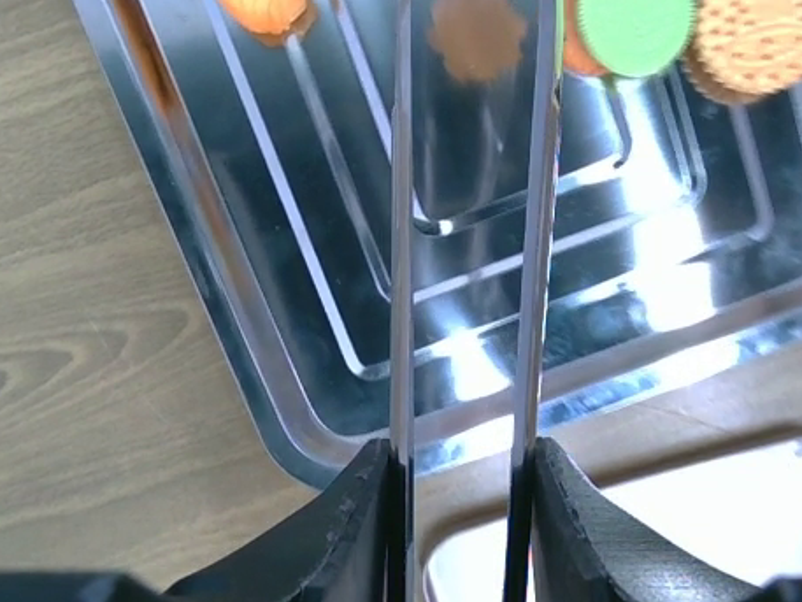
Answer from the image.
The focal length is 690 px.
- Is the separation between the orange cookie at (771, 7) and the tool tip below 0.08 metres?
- No.
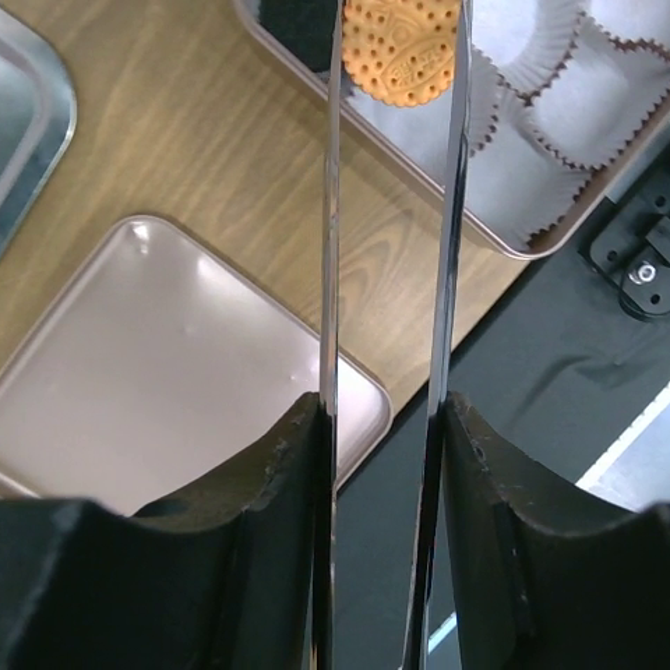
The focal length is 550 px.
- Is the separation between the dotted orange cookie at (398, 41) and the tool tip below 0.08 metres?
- No.
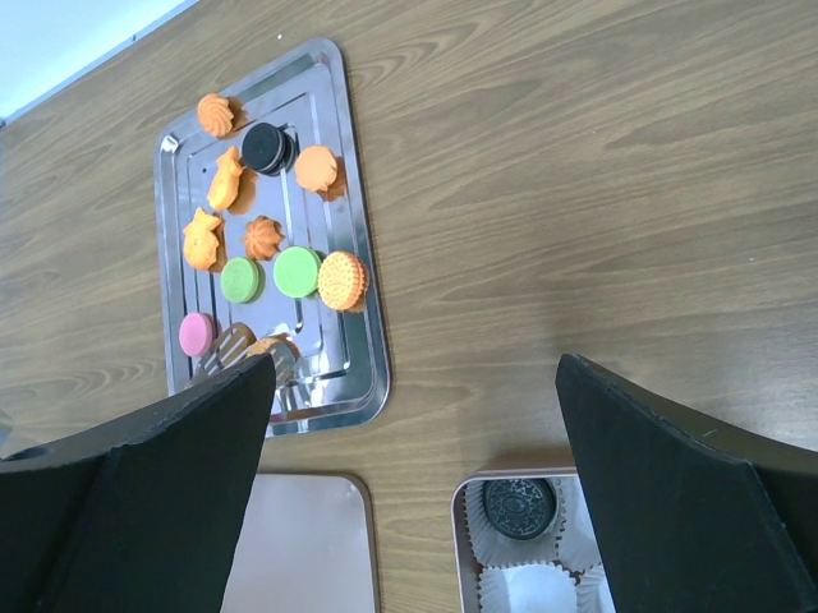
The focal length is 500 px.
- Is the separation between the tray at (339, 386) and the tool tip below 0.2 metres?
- No.
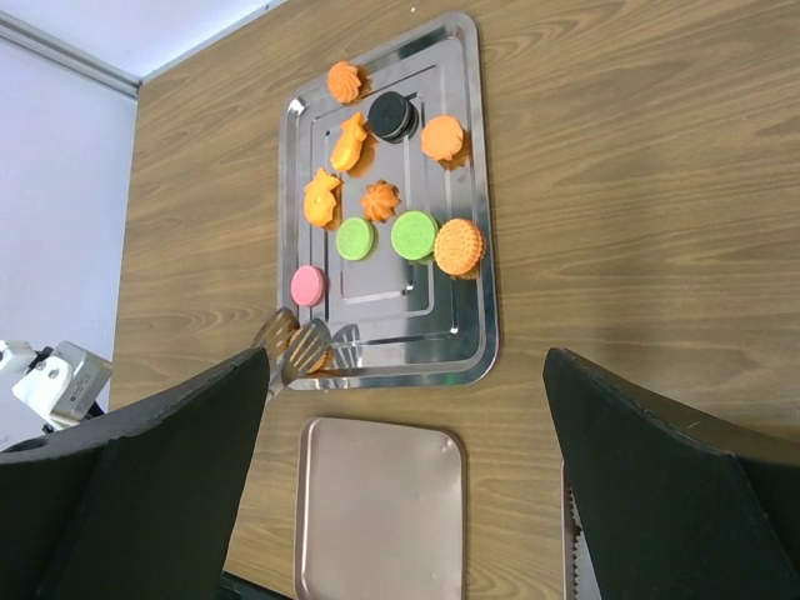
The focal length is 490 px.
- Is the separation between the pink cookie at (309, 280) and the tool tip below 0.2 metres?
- No.
